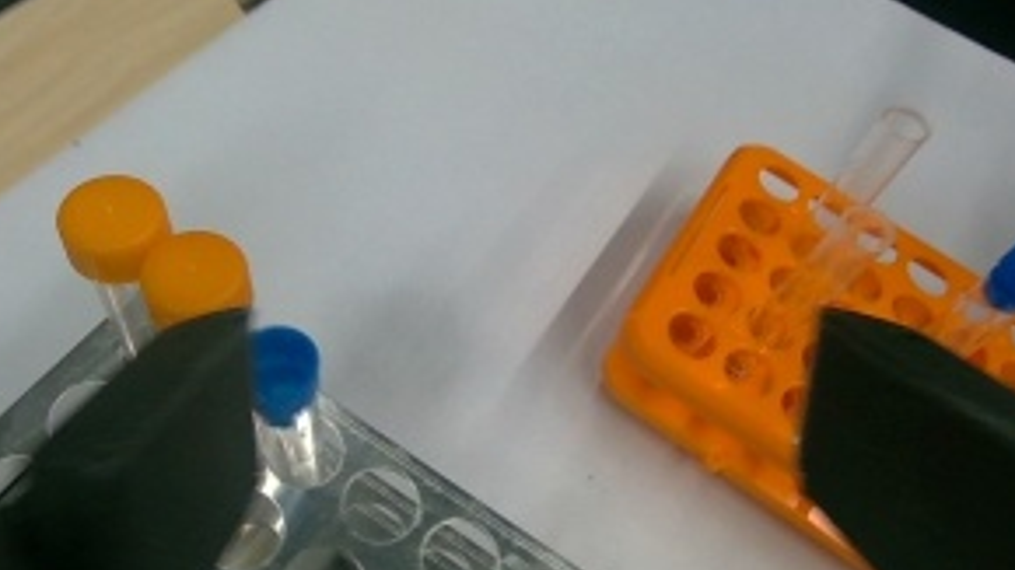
**Question:** To bring the orange cap at x=113, y=215 to the middle of the view, should the image content be dragged left or right?
**Answer:** right

**Question:** Which half of the photo would you search to find the orange cap at x=113, y=215, left or right?
**Answer:** left

